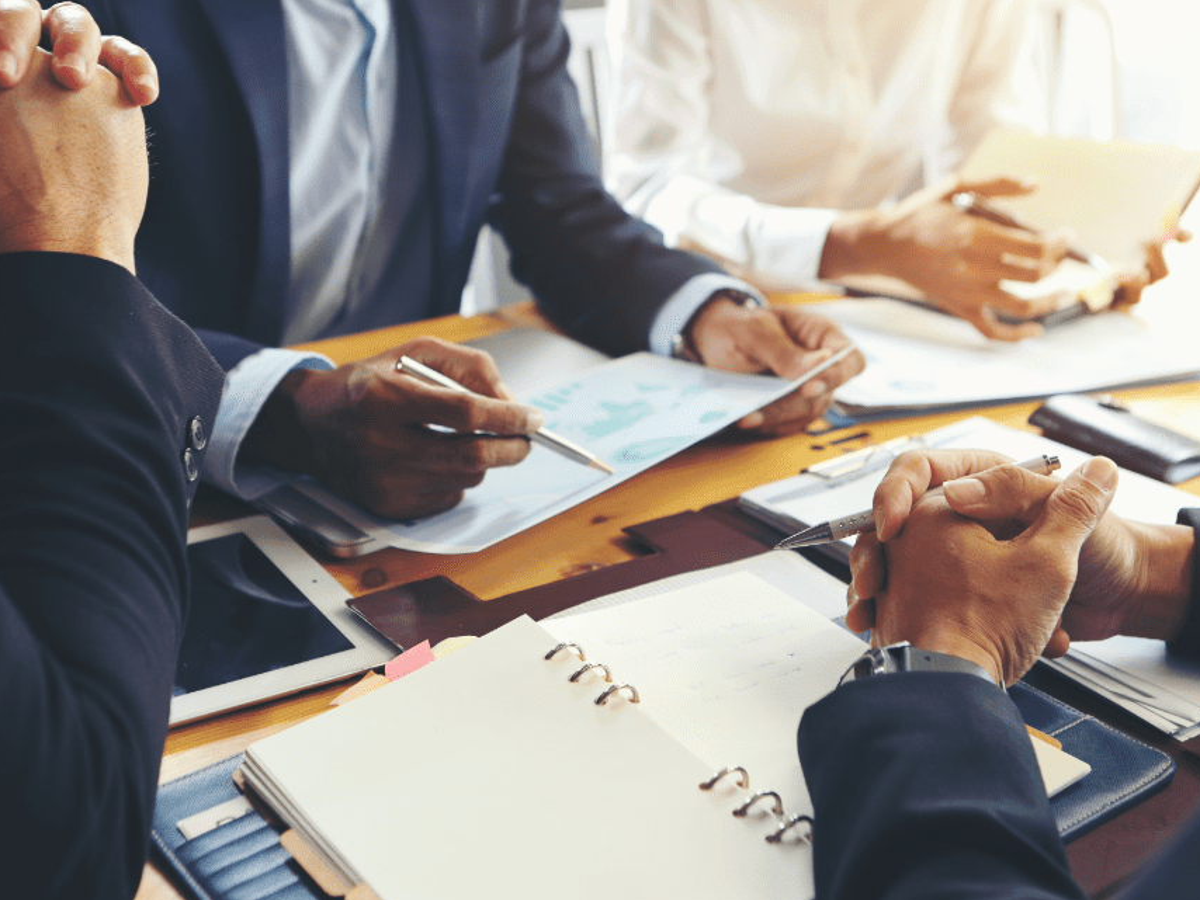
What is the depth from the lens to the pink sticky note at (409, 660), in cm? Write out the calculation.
Edge pixels: (384, 676), (432, 649)
Actual span across the line of sight ~ 3.4 cm
Apparent span = sqrt((432 - 384)**2 + (676 - 649)**2) = 55 px
Focal length ~ 1180 px
Distance = focal length * actual span / apparent span = 1180 * 3.4 / 55 = 72.9 cm
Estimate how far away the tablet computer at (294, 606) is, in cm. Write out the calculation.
Edge pixels: (179, 653), (391, 654)
Actual span across the line of sight ~ 14.3 cm
Apparent span = sqrt((391 - 179)**2 + (654 - 653)**2) = 212 px
Distance = focal length * actual span / apparent span = 1180 * 14.3 / 212 = 79.6 cm
